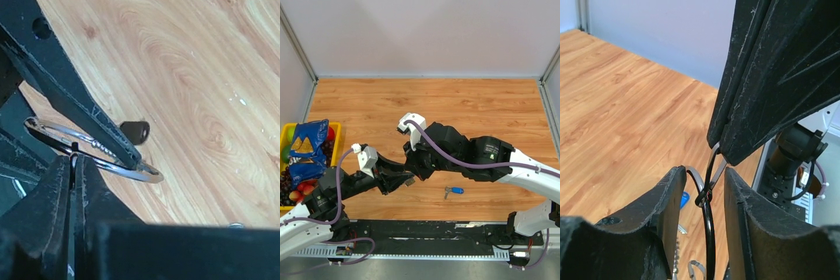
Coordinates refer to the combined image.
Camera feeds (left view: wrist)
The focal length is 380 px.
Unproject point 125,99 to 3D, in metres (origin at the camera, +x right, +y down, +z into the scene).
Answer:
(-0.019, -0.050, 0.460)

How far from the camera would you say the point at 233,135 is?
17.92 inches

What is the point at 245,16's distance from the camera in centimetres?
45.6

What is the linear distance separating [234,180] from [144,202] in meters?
0.105

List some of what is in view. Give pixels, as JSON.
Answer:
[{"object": "silver keyring", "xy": [138, 171]}]

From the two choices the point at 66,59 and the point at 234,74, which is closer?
the point at 66,59

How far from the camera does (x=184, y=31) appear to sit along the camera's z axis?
1.503ft

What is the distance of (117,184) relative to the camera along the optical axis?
45.9cm

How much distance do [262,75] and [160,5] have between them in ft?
0.470

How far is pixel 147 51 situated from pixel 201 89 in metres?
0.078

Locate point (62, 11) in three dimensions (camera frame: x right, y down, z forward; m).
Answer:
(-0.099, -0.165, 0.464)

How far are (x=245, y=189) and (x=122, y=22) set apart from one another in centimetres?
24.3

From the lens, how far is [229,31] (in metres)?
0.456

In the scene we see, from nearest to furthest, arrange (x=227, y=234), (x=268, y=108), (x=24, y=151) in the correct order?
(x=227, y=234) → (x=24, y=151) → (x=268, y=108)

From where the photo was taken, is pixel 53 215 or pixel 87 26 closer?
pixel 53 215

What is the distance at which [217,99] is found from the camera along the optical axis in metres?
0.456

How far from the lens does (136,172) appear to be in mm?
204

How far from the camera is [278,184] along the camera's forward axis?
0.453 metres
